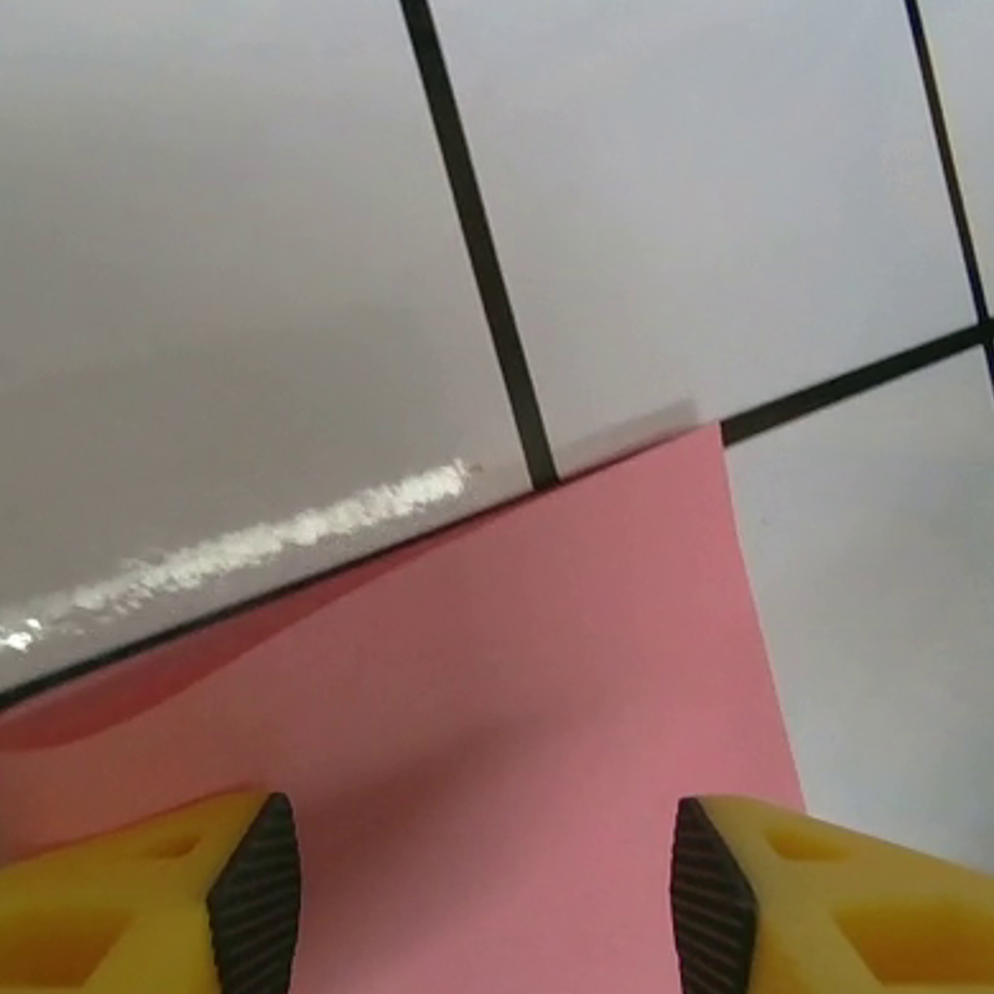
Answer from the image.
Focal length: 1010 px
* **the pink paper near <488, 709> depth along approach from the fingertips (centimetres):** 1.9
